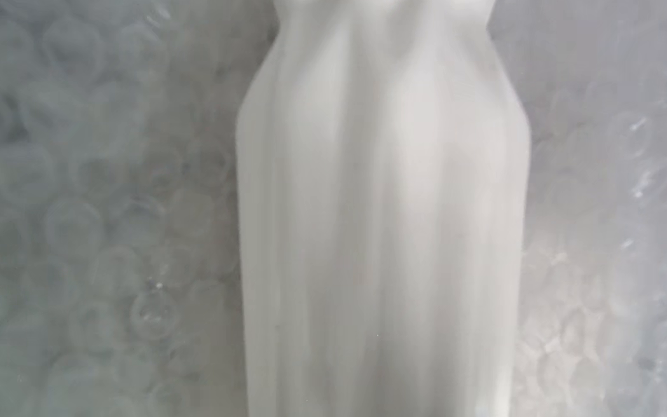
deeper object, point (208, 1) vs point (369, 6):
Point (208, 1).
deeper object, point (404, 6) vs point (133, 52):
Point (133, 52).
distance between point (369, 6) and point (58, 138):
2.5 inches.
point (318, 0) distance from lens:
2.8 inches.
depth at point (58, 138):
3.4 inches.
